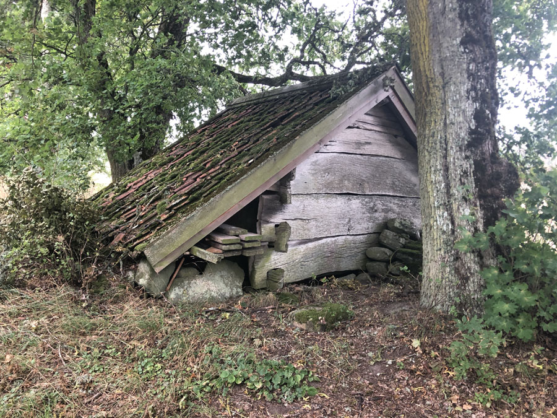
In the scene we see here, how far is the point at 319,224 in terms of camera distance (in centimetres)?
509

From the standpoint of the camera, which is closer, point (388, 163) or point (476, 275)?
point (476, 275)

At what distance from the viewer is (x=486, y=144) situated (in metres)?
3.25

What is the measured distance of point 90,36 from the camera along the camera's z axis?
7559 millimetres

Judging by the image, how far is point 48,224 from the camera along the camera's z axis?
365 centimetres

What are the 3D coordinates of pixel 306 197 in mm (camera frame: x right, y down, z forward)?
(378, -150, 4918)

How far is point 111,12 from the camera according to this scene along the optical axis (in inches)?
273

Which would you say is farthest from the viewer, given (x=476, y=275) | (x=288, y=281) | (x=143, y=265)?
(x=288, y=281)

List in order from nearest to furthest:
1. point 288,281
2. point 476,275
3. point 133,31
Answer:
point 476,275 < point 288,281 < point 133,31

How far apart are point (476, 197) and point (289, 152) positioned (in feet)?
6.54

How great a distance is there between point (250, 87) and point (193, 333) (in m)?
10.4

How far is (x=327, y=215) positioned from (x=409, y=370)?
8.58ft

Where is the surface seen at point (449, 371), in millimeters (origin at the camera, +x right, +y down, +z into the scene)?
(1282, 1214, 2740)

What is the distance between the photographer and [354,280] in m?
5.09

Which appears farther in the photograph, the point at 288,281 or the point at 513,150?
the point at 288,281

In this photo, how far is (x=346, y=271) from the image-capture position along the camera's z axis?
18.0 feet

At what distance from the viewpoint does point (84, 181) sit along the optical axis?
5.27 m

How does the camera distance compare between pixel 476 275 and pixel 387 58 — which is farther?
pixel 387 58

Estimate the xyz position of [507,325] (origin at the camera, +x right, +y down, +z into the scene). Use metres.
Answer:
(1.65, 0.84, 2.64)

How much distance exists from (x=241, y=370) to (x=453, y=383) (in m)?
1.56

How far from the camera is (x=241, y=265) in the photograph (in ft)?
15.1

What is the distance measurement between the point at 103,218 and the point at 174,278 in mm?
1342

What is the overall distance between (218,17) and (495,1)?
4690 millimetres
